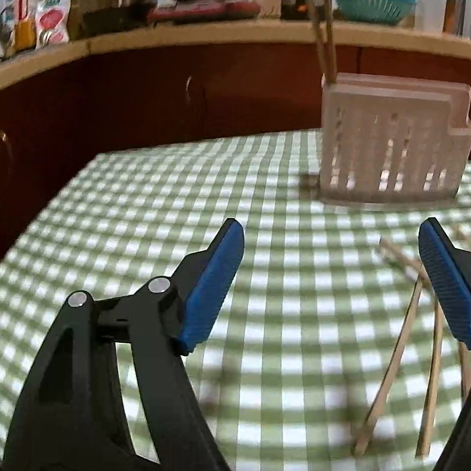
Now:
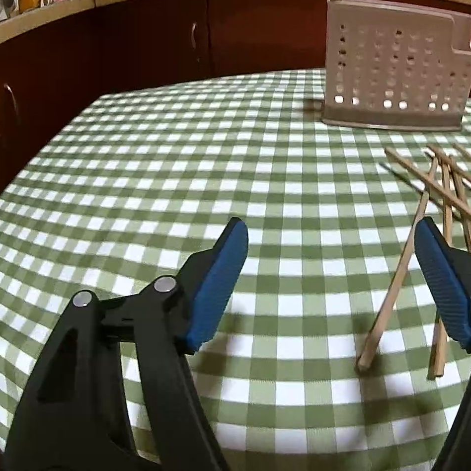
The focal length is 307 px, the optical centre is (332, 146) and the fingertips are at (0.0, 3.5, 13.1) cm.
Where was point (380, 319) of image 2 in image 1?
[376, 406]
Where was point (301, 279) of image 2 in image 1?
[302, 376]
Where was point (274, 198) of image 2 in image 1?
[273, 290]
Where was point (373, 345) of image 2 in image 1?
[368, 432]
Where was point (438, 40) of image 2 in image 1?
[435, 120]
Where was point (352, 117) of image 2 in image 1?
[348, 197]
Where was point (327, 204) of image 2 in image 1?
[324, 296]
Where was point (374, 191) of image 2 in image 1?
[369, 282]
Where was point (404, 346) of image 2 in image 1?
[395, 432]
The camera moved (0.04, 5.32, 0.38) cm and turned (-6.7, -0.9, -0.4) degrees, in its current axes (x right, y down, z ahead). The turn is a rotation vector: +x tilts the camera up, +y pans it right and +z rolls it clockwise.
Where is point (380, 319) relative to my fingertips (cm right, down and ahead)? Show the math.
Same point in image 1: (376, 406)
Lens distortion: too large to triangulate
Depth by eye ≈ 16.1 cm
Right of the camera ≈ 2.9 cm
Down from the camera ≈ 10.4 cm
Offset = (right, down, depth) − fingertips = (2.9, 10.4, 16.1) − (0.0, 3.5, 13.1) = (2.9, 6.9, 3.0) cm
Between the fingers? no
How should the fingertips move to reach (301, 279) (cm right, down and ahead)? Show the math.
Same point in image 1: (302, 376)
Lens distortion: too large to triangulate
Depth by eye ≈ 18.4 cm
Right of the camera ≈ -2.0 cm
Down from the camera ≈ 8.6 cm
Offset = (right, down, depth) − fingertips = (-2.0, 8.6, 18.4) − (0.0, 3.5, 13.1) = (-2.0, 5.1, 5.3) cm
Between the fingers? no
